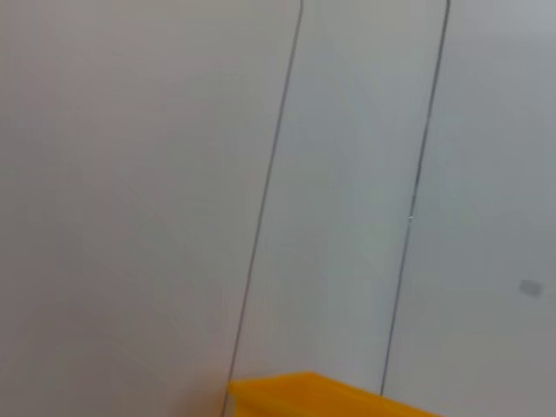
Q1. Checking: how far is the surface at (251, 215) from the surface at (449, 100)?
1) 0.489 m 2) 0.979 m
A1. 1) 0.489 m

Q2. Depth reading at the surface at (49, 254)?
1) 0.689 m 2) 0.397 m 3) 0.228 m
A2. 2) 0.397 m

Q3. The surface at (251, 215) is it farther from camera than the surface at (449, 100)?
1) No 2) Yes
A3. 1) No

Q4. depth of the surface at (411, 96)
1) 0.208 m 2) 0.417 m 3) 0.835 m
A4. 3) 0.835 m

